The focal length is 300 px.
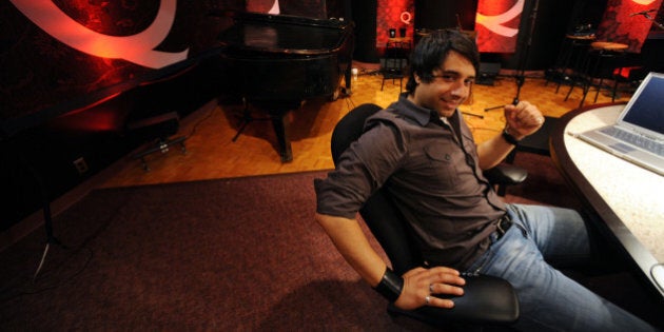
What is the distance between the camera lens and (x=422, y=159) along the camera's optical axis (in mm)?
1011

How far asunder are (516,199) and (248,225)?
204cm

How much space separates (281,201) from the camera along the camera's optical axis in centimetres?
244

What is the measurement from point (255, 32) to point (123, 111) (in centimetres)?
153

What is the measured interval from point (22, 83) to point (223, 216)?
1.75m

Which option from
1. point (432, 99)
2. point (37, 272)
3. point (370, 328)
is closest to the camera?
point (432, 99)

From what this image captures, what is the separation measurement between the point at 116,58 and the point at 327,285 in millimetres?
2934

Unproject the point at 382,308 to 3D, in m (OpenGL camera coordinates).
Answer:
(0.27, -0.75, -1.59)

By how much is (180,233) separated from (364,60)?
5169 mm

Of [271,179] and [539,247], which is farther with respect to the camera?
[271,179]

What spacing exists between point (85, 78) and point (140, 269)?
1.85 meters

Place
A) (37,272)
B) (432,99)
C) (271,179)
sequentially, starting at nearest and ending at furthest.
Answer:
(432,99) → (37,272) → (271,179)

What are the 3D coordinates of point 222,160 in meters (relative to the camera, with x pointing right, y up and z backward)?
(-1.14, 0.05, -3.12)

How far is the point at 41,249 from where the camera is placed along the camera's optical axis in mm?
2125

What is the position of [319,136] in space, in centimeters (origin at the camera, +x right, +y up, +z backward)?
(-14, 35, -354)

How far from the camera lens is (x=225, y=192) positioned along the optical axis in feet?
8.50

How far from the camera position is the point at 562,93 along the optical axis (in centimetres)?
464

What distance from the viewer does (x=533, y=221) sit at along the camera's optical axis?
1234 millimetres

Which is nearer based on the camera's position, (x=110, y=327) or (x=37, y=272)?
(x=110, y=327)

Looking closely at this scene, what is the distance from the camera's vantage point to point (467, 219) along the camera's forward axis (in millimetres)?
1071

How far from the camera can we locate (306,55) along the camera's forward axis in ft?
8.22

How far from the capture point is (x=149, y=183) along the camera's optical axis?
279 cm

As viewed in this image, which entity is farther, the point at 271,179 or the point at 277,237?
the point at 271,179
